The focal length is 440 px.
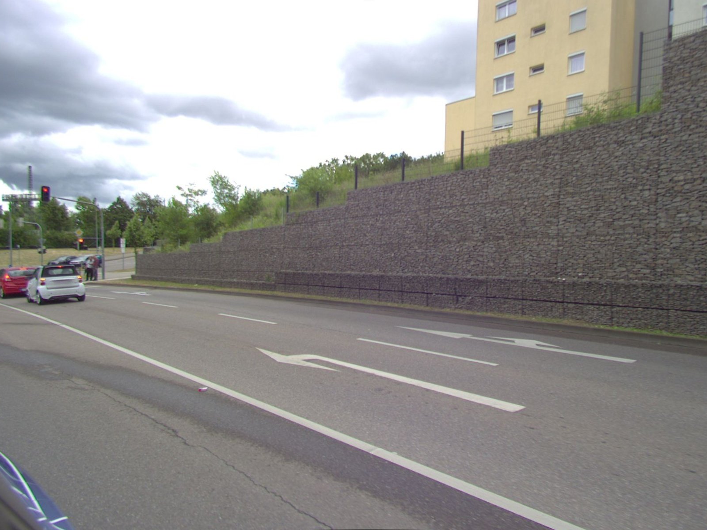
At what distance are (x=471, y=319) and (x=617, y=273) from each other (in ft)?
10.7

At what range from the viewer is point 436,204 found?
12922 mm

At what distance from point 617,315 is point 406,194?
7100mm

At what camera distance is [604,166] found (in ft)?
30.9

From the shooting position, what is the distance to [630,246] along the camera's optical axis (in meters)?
8.85

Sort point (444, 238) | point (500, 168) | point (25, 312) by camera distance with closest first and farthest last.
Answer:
point (500, 168) < point (444, 238) < point (25, 312)

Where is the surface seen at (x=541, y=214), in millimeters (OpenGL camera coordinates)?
(4531, 1188, -10430)

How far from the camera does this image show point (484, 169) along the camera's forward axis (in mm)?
12788

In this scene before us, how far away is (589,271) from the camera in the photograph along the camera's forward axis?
9436 mm

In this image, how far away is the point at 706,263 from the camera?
789cm

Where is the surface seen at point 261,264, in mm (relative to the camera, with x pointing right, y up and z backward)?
(-4162, 10, -20283)

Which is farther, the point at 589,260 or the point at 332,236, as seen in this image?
the point at 332,236

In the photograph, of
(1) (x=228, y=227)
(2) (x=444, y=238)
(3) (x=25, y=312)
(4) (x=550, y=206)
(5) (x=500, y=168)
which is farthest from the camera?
(1) (x=228, y=227)

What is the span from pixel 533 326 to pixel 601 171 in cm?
361

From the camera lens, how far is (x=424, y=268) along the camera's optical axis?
515 inches

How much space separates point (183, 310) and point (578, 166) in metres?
12.6

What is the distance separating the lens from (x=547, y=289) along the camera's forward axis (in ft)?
32.5

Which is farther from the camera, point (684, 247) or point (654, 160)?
point (654, 160)

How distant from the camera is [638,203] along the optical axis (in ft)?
28.9

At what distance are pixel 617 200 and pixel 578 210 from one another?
0.84 metres

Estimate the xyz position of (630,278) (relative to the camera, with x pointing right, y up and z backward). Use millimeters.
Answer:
(5690, -260, -8819)

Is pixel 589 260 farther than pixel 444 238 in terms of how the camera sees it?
No

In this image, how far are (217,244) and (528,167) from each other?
21.0 meters
